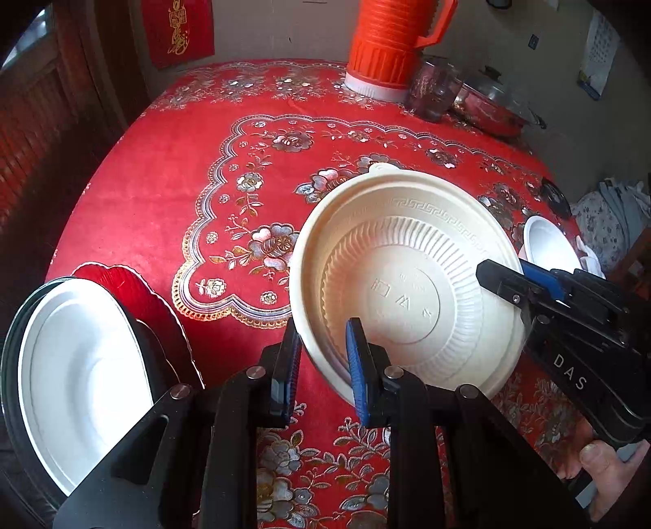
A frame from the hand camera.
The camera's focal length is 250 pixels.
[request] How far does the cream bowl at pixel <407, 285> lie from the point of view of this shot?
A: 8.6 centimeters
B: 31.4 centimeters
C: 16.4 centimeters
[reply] C: 16.4 centimeters
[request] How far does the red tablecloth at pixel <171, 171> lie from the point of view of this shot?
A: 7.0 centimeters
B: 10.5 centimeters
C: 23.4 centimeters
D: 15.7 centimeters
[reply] C: 23.4 centimeters
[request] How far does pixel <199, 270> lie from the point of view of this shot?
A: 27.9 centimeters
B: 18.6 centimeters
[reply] B: 18.6 centimeters
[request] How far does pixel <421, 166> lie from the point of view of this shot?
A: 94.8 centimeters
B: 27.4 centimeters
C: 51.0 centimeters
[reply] B: 27.4 centimeters
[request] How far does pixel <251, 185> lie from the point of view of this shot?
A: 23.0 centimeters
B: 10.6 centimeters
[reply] A: 23.0 centimeters
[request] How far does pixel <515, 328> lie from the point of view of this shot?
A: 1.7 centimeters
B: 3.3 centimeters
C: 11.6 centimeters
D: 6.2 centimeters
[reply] C: 11.6 centimeters
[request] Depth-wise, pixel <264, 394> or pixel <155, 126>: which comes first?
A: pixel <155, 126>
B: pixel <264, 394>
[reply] B: pixel <264, 394>
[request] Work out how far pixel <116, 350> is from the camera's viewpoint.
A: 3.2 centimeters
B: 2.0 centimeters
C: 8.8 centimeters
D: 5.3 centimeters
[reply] C: 8.8 centimeters
